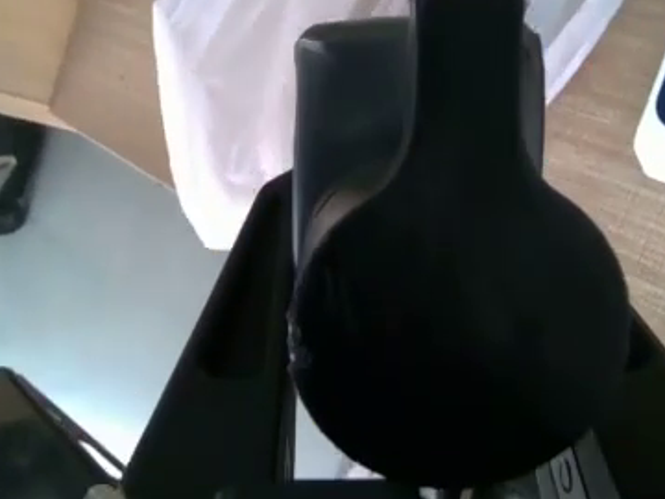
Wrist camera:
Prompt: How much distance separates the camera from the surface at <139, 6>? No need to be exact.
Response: The distance between the lens and the surface at <139, 6> is 56 centimetres.

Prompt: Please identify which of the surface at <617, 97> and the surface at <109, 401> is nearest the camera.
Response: For the surface at <617, 97> versus the surface at <109, 401>, closer to the camera is the surface at <617, 97>.

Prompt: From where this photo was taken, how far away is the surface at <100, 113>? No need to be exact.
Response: From the viewpoint of this photo, the surface at <100, 113> is 59 centimetres away.

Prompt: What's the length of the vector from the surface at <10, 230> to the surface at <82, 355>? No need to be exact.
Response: distance from the surface at <10, 230> to the surface at <82, 355> is roughly 58 centimetres

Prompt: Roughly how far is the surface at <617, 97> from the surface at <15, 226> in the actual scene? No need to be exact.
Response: The vector from the surface at <617, 97> to the surface at <15, 226> has a length of 213 centimetres.

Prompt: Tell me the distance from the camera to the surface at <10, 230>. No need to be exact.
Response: Along the camera's viewing axis, the surface at <10, 230> is 207 centimetres out.

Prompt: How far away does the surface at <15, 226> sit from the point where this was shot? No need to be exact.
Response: The surface at <15, 226> is at a depth of 205 centimetres.

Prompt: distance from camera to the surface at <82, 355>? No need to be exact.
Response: The distance from the camera to the surface at <82, 355> is 181 centimetres.

